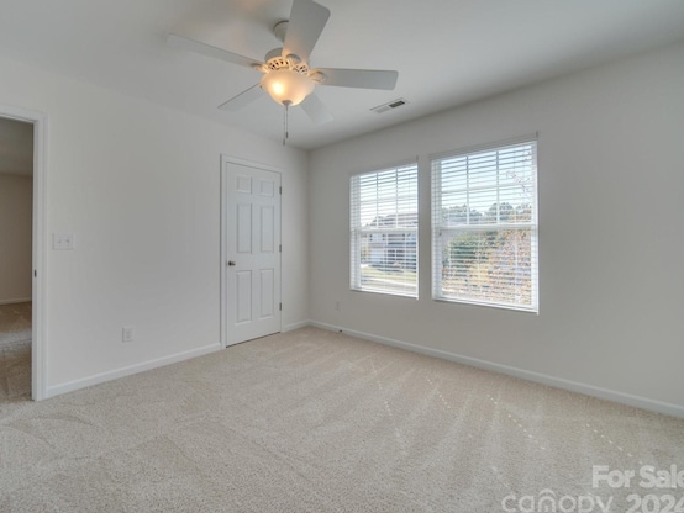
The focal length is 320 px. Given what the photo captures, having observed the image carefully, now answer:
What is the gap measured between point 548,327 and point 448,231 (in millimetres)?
1183

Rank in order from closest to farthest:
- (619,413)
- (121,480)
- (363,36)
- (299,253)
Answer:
(121,480)
(363,36)
(619,413)
(299,253)

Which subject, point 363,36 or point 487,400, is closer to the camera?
point 363,36

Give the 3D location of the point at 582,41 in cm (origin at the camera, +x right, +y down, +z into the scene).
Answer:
(159, -144, 216)

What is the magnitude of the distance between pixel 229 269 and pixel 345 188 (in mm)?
1790

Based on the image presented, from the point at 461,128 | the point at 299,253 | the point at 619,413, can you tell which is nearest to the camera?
the point at 619,413

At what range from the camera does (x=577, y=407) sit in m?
2.46

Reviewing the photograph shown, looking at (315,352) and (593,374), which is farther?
(315,352)

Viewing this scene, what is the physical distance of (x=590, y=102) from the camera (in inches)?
99.5

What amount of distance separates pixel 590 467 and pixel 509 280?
58.4 inches

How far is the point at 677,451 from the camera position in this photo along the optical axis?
1.98m

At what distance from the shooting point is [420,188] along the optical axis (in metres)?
3.47

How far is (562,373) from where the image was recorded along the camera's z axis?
2.76m

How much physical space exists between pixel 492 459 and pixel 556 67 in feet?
9.07

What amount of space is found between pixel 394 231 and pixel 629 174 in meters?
2.01

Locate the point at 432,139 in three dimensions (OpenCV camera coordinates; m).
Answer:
(0.94, -1.23, 3.35)

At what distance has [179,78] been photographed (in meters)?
2.44

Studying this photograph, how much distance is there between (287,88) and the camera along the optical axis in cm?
183

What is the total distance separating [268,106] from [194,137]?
2.93ft

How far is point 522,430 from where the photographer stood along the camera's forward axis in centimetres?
215

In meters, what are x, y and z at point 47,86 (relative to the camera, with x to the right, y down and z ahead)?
(-2.32, -1.33, 2.31)

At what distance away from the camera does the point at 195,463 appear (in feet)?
5.74

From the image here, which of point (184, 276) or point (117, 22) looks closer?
point (117, 22)
